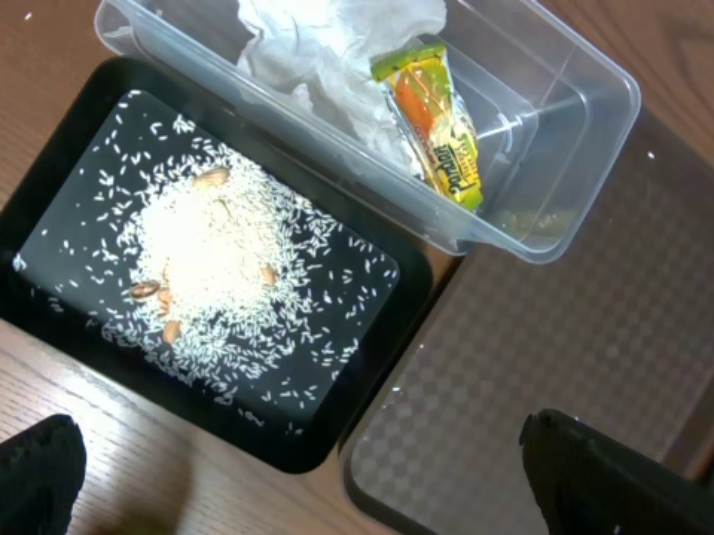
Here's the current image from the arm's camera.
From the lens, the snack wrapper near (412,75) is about 329mm away.
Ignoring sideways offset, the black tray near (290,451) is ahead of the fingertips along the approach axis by 201mm.
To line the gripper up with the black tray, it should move 6mm left and 218mm down.
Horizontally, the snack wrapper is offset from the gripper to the right.
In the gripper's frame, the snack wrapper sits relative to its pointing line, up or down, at 46mm up.
